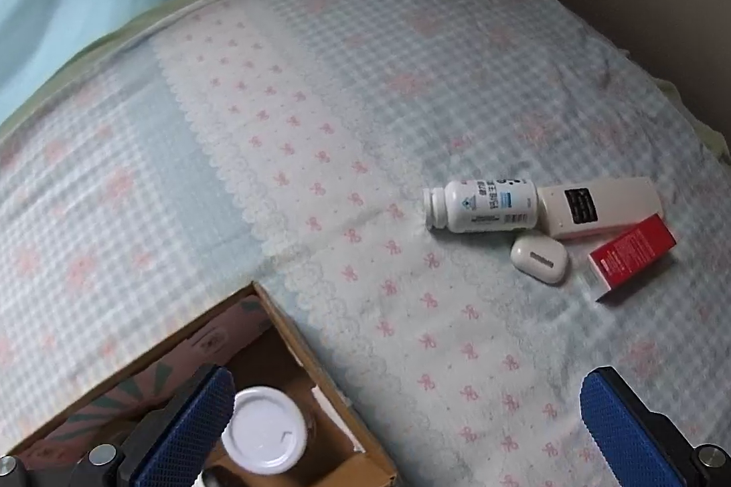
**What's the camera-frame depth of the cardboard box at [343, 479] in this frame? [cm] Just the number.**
26.8

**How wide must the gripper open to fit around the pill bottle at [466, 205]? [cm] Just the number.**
4.8

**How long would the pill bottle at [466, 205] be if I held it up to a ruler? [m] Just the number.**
0.104

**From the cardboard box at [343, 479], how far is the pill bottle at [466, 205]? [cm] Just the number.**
25.3

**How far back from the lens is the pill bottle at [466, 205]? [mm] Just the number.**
366

